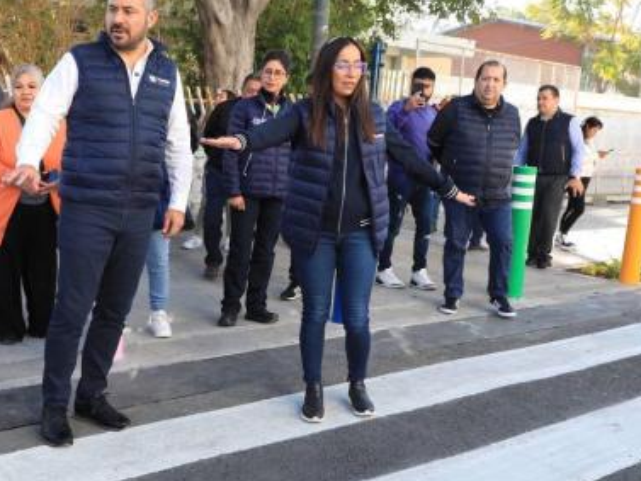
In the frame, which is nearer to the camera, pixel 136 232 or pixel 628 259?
pixel 136 232

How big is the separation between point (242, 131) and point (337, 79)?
7.01ft

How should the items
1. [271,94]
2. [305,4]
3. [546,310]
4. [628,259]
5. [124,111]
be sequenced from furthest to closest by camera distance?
[305,4] → [628,259] → [546,310] → [271,94] → [124,111]

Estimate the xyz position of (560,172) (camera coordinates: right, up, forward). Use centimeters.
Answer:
(265, 76, 960)

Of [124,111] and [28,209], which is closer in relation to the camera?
[124,111]

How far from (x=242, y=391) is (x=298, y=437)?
0.71 m

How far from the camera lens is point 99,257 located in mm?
3774

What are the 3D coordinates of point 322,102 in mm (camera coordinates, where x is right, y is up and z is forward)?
(5, 736, 4437)

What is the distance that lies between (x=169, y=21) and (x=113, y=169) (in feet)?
40.0

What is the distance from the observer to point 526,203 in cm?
783

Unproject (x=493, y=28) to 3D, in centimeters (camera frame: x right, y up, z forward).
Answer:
(1093, 1355, 5421)

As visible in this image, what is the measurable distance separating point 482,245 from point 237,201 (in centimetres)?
527

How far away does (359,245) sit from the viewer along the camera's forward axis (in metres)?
4.49

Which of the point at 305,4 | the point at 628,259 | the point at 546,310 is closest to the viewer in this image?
the point at 546,310

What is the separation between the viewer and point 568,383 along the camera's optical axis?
5.53 meters

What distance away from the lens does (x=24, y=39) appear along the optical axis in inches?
524

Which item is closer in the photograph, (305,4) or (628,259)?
(628,259)

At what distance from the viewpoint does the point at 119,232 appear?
12.5 ft

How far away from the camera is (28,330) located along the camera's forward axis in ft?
17.9

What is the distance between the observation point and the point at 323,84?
14.5 feet

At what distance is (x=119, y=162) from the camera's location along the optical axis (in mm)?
3714

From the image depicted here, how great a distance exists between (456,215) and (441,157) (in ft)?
1.71

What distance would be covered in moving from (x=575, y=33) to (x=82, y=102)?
166 feet
